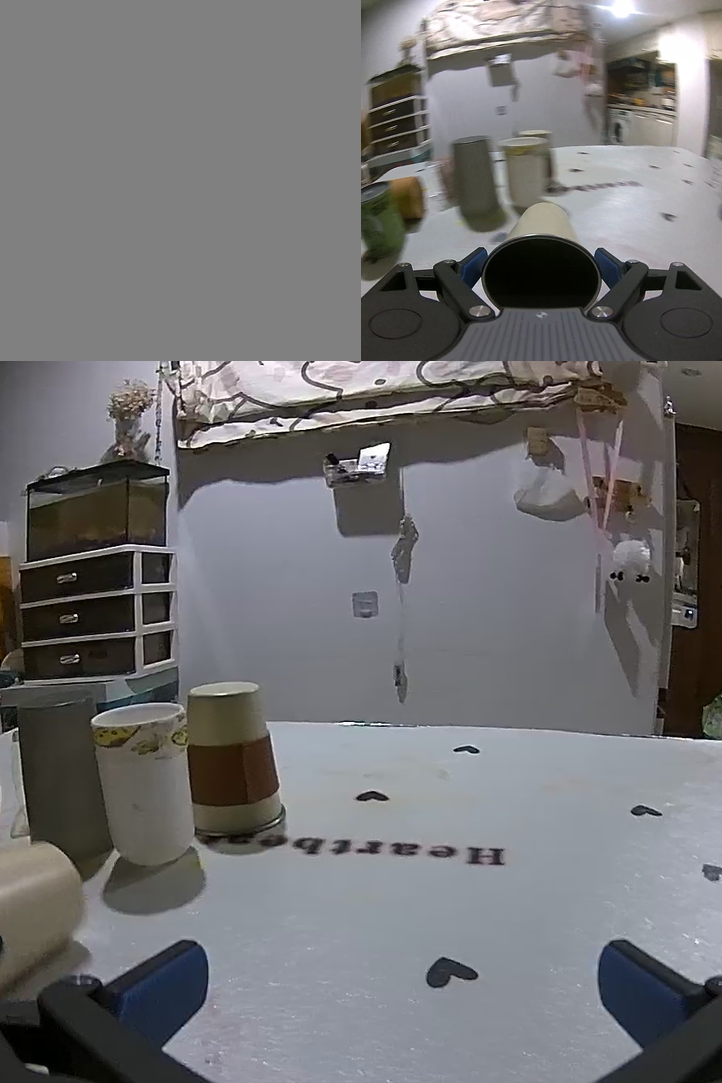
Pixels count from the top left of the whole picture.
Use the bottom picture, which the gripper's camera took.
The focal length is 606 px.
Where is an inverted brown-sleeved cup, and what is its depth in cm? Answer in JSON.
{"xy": [233, 761], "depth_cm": 42.9}
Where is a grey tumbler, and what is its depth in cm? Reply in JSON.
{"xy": [63, 773], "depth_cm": 37.8}
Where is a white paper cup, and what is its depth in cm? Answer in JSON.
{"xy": [145, 781], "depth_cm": 35.9}
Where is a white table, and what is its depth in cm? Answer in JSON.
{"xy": [558, 817], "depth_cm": 47.7}
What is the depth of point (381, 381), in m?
1.077
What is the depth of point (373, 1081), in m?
0.219
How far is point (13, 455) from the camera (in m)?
1.227
